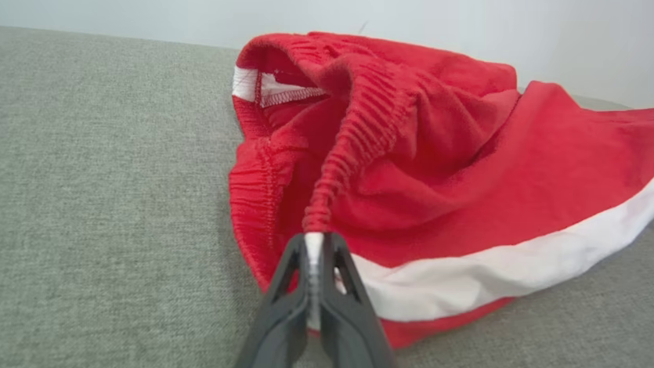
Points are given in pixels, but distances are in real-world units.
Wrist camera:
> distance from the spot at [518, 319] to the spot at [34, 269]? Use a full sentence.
The distance of the spot at [518, 319] from the spot at [34, 269] is about 19.1 cm.
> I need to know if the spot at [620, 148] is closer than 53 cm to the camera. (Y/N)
Y
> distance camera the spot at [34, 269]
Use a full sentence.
From the viewpoint of this photo, the spot at [34, 269] is 11.8 cm away.
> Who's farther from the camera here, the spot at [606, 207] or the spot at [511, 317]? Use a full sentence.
Of the spot at [606, 207] and the spot at [511, 317], the more distant from the viewpoint is the spot at [606, 207].
